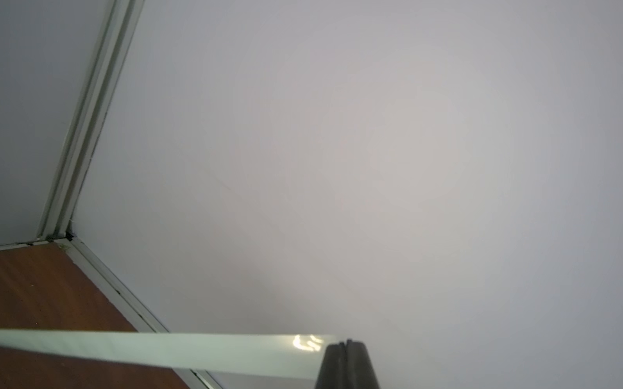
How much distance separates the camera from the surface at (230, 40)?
45.9 centimetres.
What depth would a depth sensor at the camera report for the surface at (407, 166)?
34.3 centimetres.
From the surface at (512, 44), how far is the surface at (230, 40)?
40.6 centimetres.
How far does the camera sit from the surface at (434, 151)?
33.0 centimetres.
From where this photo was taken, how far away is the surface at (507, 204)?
29.8 centimetres.
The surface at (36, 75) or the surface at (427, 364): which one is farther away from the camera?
The surface at (36, 75).
